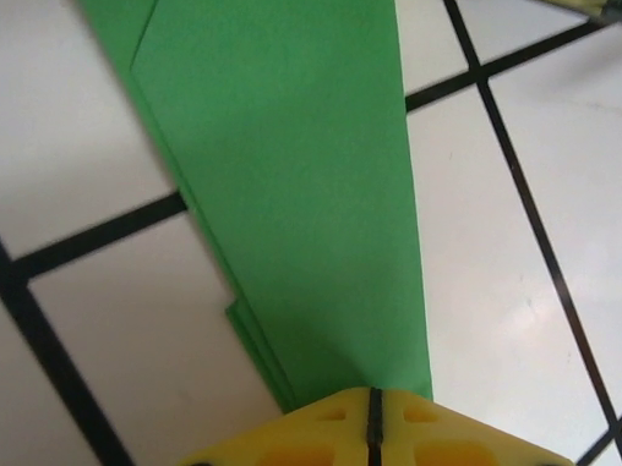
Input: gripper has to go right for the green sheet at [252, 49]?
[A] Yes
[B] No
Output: B
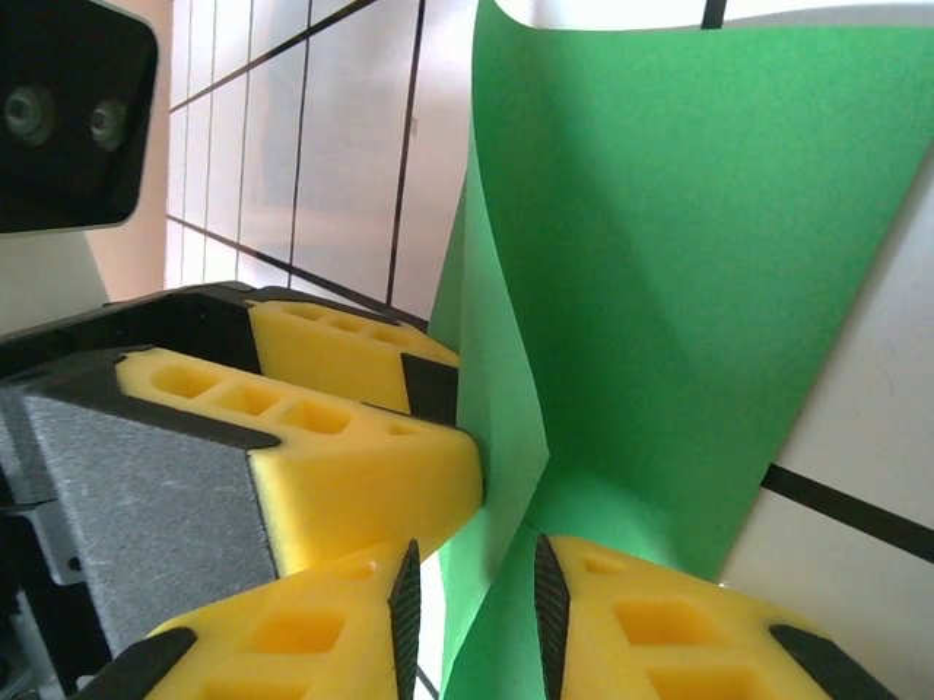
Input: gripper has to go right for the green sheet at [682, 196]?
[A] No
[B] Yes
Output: B
